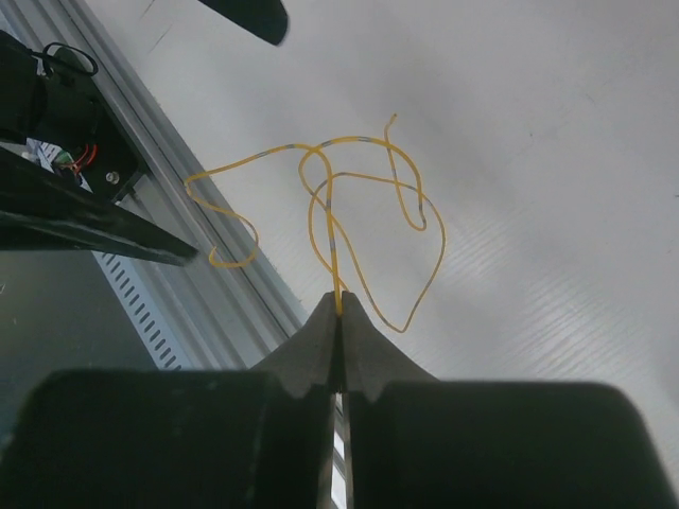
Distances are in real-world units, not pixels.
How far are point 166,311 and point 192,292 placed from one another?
3.9cm

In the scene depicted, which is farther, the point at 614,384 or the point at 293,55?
the point at 293,55

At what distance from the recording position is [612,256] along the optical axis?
0.905ft

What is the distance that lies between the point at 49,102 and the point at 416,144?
348mm

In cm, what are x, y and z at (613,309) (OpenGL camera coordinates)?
(18.3, -3.3, -27.5)

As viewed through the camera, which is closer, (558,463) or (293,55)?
(558,463)

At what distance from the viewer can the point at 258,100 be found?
38.1 centimetres

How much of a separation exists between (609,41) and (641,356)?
213 mm

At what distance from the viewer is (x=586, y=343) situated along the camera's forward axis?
28.0 centimetres

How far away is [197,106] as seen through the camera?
0.408m

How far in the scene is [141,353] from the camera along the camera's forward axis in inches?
16.69

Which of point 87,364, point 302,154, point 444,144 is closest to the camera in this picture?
point 444,144

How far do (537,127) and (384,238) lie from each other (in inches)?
5.38

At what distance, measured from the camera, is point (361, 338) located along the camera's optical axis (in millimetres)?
100

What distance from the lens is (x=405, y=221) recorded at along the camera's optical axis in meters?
0.328

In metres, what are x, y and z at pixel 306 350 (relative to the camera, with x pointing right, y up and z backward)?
(-0.008, -0.020, -0.092)

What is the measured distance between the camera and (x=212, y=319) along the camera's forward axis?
393 millimetres
